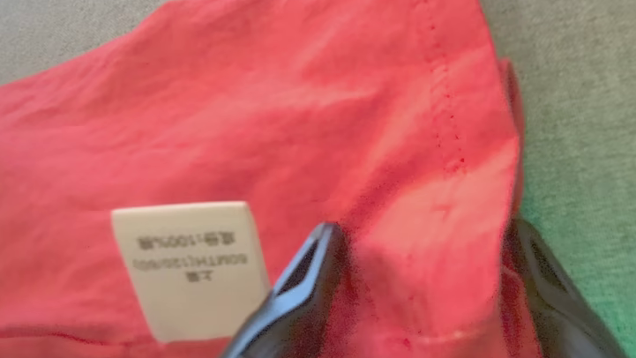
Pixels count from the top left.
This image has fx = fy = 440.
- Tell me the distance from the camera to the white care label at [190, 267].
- 90 mm
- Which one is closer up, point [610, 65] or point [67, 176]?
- point [610, 65]
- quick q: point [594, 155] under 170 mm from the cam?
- yes
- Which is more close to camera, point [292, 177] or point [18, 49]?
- point [292, 177]
